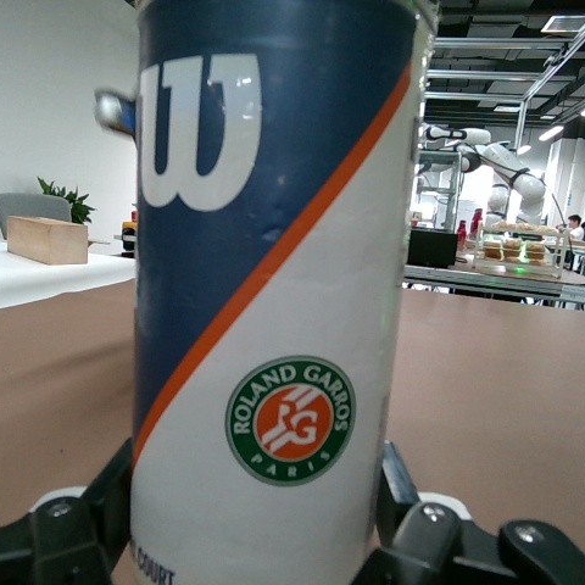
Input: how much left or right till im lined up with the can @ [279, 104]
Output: Right 0.8 cm
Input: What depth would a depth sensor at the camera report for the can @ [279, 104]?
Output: 8.8 cm
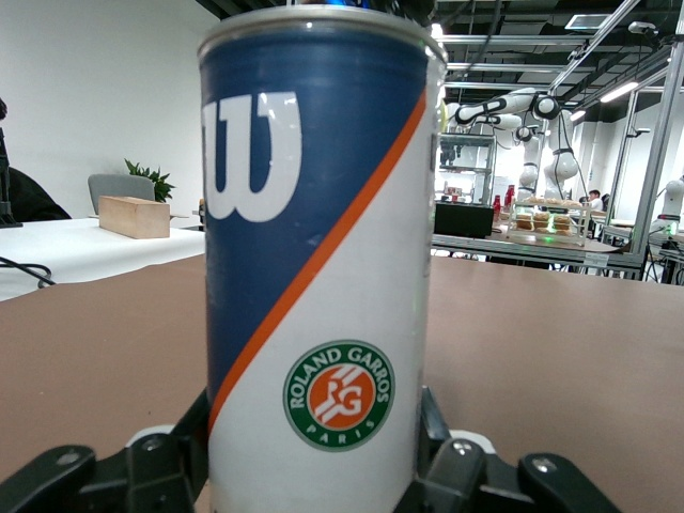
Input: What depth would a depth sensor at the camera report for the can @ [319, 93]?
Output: 9.1 cm
